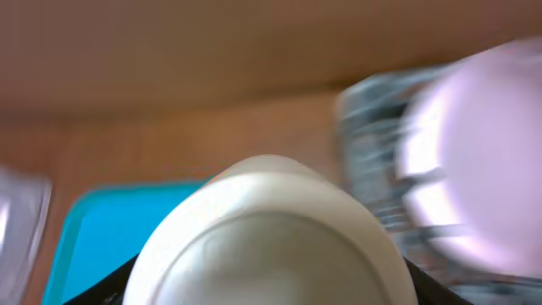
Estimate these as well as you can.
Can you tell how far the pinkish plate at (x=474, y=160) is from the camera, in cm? 26.5 cm
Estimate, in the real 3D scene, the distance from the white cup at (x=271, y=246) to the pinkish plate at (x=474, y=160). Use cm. 27.9 cm
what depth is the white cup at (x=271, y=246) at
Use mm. 70 mm
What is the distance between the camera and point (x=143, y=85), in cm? 40.2 cm
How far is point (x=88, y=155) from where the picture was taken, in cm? 46.9 cm
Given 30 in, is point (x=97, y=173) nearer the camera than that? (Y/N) Y
